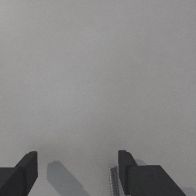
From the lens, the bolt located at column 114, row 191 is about 0.147 m away.
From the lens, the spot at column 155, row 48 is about 0.154 m away.
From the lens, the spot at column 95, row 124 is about 0.155 m away.
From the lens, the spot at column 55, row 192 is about 0.157 m away.
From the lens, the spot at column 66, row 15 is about 0.149 m away.
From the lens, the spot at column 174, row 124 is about 0.158 m away.
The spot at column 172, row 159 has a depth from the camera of 0.159 m.
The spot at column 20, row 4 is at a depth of 0.147 m.
